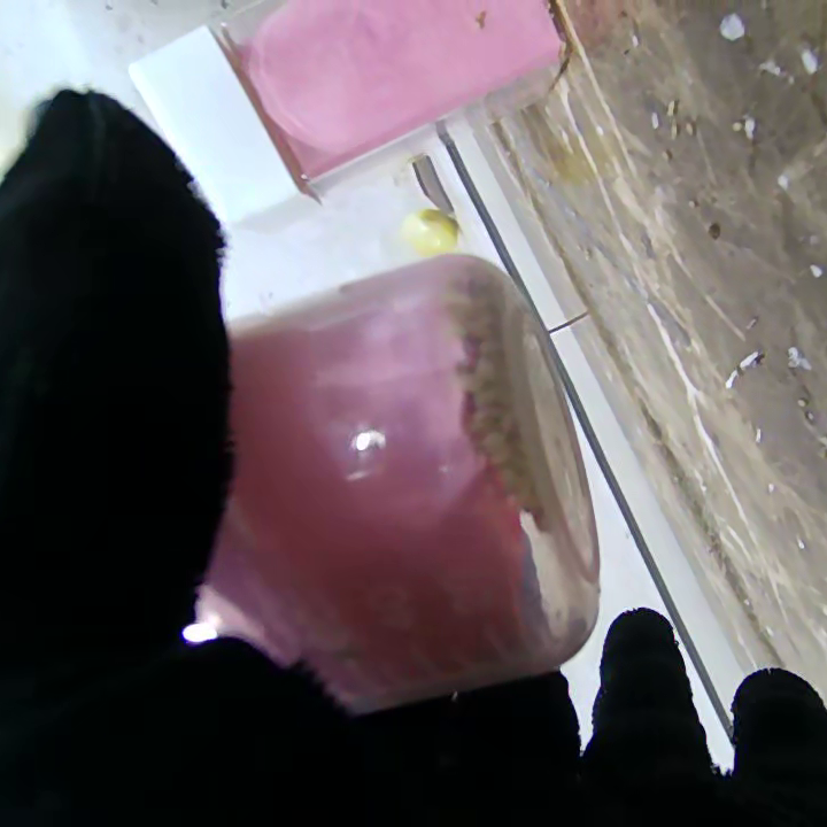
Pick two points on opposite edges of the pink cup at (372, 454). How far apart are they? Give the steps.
Actual size ~ 6.2 cm
Edges: (334, 288), (428, 698)
Size in the image = sqrt((428 - 334)**2 + (698 - 288)**2) = 421 px
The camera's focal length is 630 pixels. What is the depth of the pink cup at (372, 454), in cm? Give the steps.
Distance = focal length * actual size / size in the image = 630 * 6.2 / 421 = 9.3 cm
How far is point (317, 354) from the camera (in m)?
0.087
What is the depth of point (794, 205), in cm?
13.8
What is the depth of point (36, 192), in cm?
6.4
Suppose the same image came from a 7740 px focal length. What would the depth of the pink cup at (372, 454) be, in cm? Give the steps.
Distance = focal length * actual size / size in the image = 7740 * 6.2 / 421 = 114.0 cm
